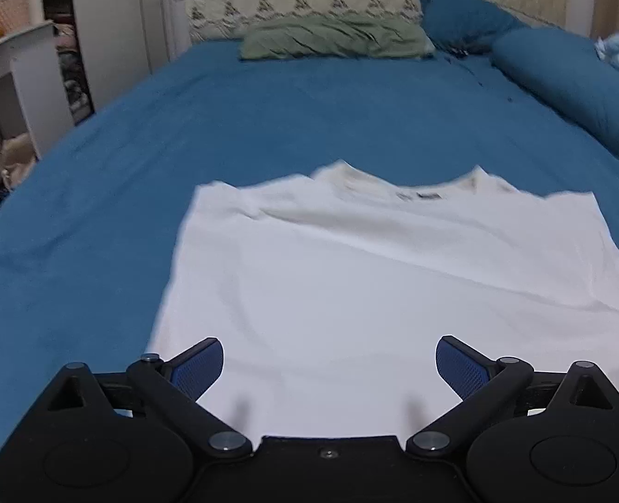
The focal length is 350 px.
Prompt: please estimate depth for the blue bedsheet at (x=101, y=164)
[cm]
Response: about 46.5 centimetres

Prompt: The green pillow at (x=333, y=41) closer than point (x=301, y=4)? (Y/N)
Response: Y

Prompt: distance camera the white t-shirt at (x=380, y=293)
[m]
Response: about 0.250 metres

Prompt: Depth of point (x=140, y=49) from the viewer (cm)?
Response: about 120.6 centimetres

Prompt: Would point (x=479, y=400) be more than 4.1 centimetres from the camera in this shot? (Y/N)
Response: Y

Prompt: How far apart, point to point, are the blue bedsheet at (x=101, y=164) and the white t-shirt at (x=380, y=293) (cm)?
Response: about 46.8 centimetres

